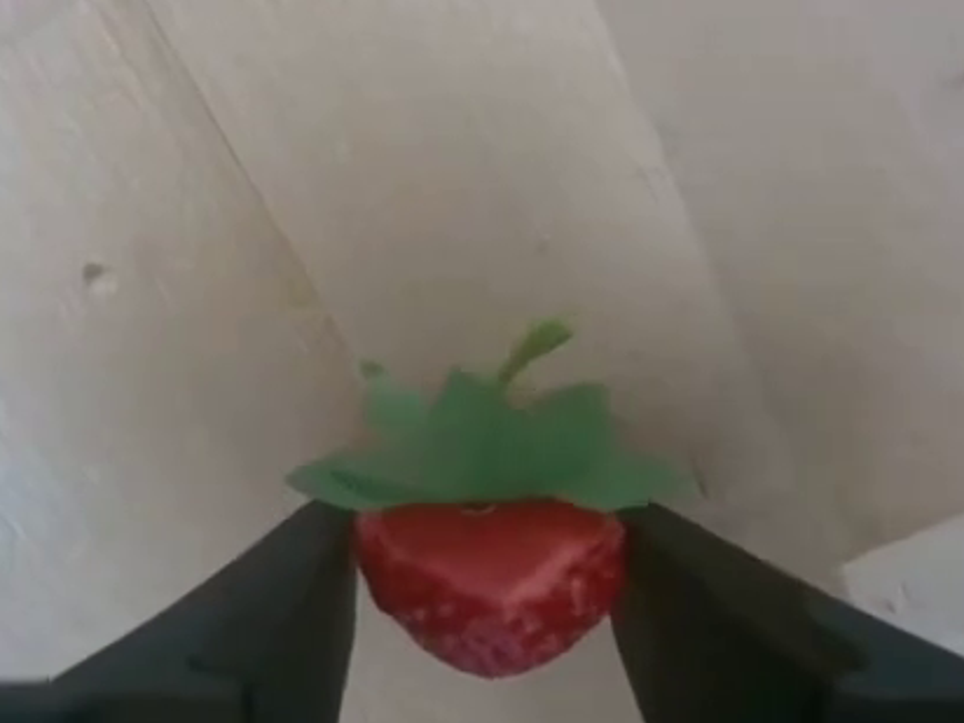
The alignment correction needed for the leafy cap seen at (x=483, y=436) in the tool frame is 0.2 centimetres to the left and 1.5 centimetres up.
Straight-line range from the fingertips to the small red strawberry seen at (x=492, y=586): 2.8 centimetres.
